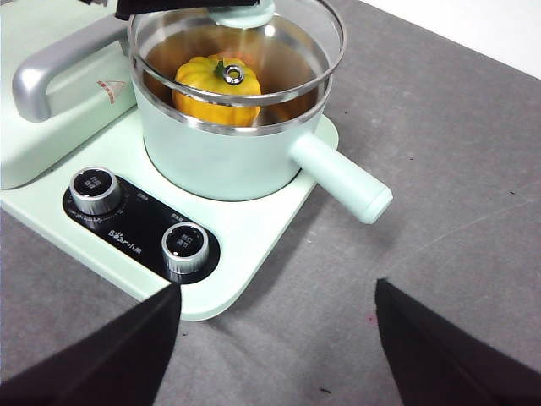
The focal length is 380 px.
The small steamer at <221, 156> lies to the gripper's left.
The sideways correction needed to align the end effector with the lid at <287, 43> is 9 millimetres to the right.
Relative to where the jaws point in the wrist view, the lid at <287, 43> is 80 millimetres up.
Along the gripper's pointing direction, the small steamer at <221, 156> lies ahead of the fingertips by 169 millimetres.
